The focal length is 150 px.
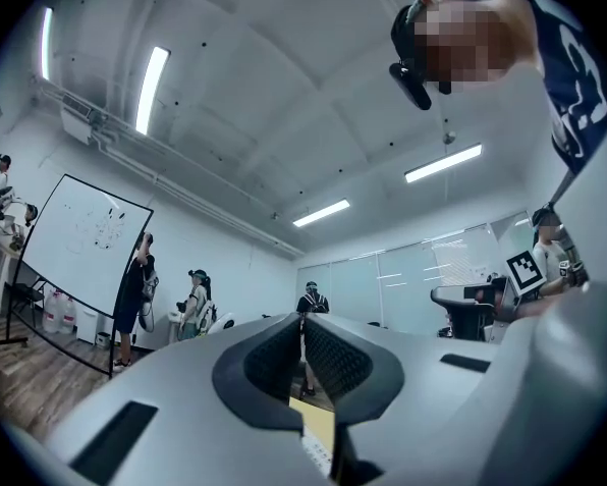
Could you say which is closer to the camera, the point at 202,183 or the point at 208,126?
the point at 208,126

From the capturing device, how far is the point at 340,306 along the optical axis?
3.17m

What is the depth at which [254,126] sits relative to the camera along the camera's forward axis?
2.22m

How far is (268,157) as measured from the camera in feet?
9.19

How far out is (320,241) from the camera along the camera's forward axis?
4.30 meters

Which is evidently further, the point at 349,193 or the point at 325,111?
the point at 349,193

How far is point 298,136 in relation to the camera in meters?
2.40

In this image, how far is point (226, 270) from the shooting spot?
312.6 cm

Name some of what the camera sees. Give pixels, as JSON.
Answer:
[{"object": "whiteboard", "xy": [78, 243]}, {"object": "yellow table", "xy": [319, 422]}]

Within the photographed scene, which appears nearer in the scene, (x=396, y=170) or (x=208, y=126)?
(x=208, y=126)

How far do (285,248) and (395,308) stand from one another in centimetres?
287.6

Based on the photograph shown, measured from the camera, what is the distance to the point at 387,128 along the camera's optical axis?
6.879ft

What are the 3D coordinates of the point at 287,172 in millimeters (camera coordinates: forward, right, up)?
(3139, -340, 1524)

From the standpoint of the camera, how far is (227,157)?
9.086 ft

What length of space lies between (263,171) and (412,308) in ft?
13.04

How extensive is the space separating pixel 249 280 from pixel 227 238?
3.598 feet

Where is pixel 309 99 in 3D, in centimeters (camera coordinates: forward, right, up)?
(181.9, 9.3, 218.2)

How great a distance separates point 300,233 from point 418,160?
3646mm
